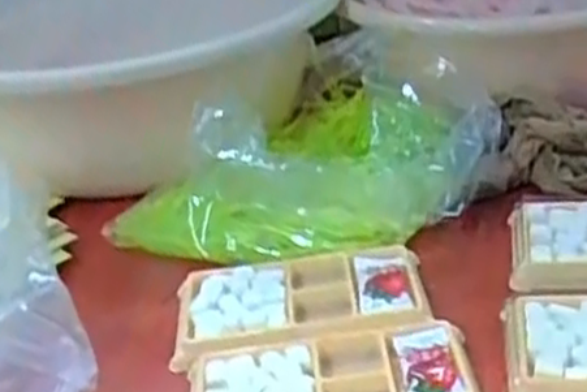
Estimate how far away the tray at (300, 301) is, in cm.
52.2
